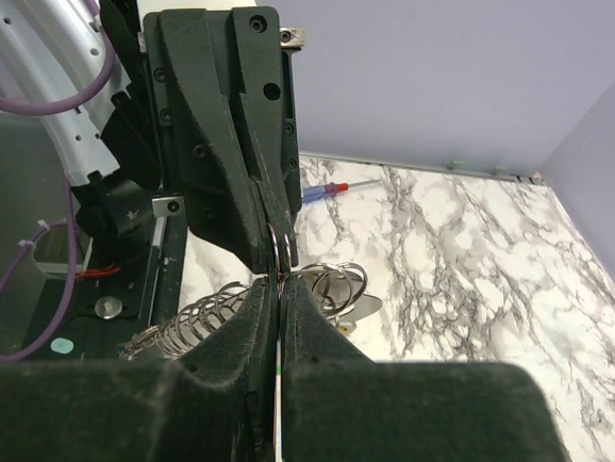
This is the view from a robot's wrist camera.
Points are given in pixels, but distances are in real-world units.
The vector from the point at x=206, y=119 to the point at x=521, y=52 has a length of 71cm.
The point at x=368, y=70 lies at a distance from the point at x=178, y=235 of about 41cm.
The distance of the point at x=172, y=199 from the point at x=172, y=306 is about 34cm.
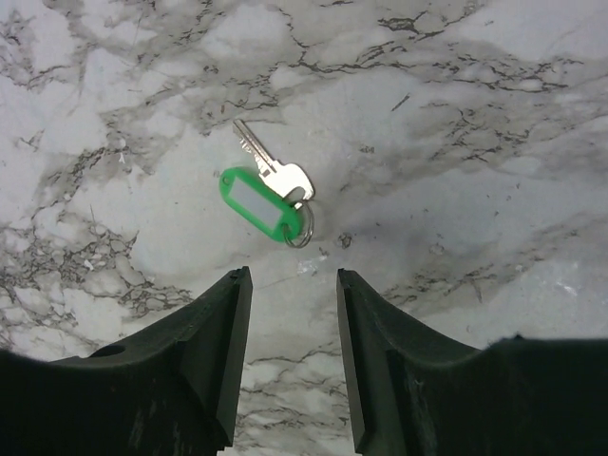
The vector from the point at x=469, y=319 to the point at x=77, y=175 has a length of 24cm.
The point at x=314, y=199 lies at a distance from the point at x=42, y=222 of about 21cm.
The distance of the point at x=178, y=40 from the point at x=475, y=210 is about 16cm.
